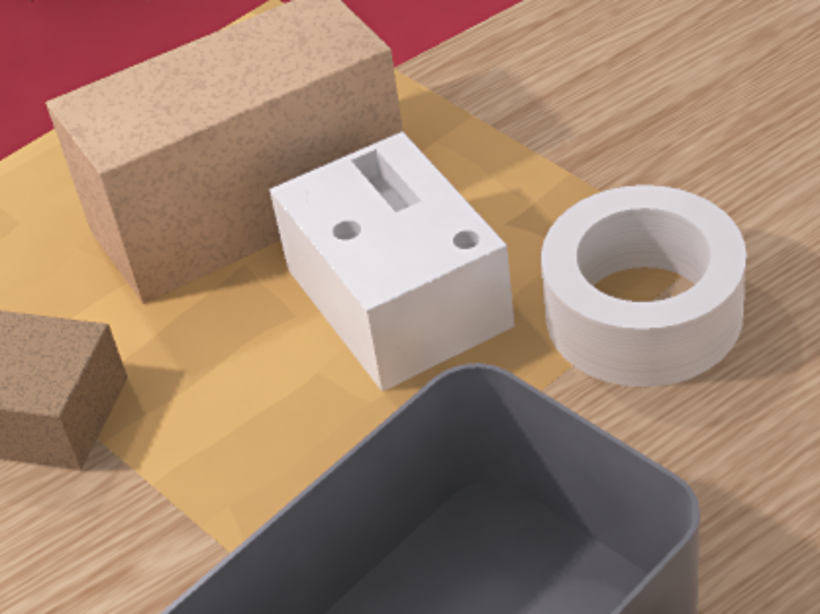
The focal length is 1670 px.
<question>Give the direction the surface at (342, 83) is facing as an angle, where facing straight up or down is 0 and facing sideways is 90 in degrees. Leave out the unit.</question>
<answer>89</answer>
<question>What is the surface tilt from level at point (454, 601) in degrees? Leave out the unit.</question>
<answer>0</answer>
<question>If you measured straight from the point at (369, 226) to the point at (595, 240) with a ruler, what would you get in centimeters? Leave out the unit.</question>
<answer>13.1</answer>
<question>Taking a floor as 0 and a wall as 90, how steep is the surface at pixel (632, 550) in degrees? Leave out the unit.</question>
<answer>89</answer>
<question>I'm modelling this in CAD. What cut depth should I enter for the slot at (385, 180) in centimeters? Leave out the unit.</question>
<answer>2.1</answer>
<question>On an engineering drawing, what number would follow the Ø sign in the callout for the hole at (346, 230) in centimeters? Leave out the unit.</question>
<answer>1.6</answer>
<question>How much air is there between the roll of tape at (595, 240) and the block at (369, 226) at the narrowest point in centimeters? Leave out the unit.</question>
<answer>1.9</answer>
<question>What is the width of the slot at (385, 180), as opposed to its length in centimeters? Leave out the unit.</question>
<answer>1.7</answer>
